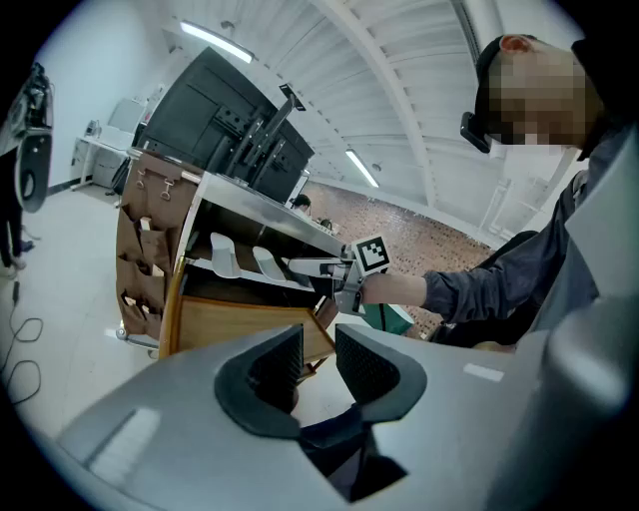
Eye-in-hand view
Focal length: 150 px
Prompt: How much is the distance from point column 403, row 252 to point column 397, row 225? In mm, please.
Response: I get 658 mm.

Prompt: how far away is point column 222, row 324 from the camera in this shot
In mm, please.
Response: About 449 mm.

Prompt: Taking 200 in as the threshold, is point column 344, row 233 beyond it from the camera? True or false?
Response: false

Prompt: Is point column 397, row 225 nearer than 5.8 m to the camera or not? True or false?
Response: true

